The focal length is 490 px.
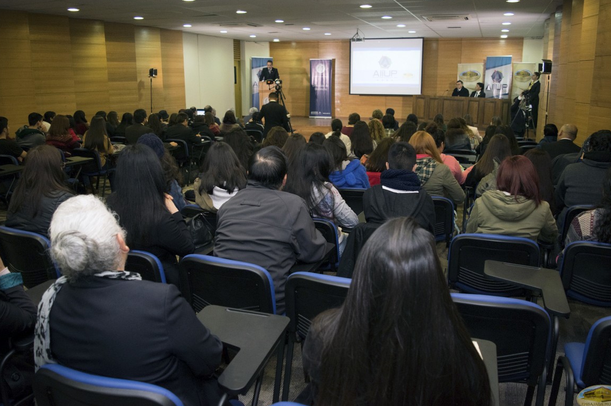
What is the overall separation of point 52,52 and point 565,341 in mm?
10899

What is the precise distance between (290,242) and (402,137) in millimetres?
3689

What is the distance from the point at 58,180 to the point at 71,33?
929 cm

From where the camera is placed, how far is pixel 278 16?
10522mm

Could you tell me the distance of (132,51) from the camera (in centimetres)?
1261

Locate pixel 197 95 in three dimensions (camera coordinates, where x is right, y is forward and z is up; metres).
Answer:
(-3.44, 15.54, 3.40)

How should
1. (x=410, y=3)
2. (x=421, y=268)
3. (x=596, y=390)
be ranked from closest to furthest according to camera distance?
(x=421, y=268) < (x=596, y=390) < (x=410, y=3)

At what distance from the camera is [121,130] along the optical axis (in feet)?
28.1

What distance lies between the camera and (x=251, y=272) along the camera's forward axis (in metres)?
2.09

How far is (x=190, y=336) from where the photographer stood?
55.2 inches

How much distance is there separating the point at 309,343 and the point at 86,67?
39.2ft

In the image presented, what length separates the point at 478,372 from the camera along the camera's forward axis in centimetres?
103

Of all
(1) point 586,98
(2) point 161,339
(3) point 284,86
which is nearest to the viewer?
(2) point 161,339

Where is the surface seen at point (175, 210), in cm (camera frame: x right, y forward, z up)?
(-73, 273, -4)

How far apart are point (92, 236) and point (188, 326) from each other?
15.3 inches

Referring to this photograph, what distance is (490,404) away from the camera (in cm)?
108

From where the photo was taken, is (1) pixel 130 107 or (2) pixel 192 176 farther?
(1) pixel 130 107

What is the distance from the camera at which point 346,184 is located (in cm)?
432

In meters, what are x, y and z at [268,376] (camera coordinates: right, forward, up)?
(-0.21, 2.71, -0.96)

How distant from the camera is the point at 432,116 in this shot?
48.7 ft

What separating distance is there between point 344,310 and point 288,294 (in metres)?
1.13

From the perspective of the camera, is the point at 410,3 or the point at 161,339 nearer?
the point at 161,339

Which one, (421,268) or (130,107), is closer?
(421,268)
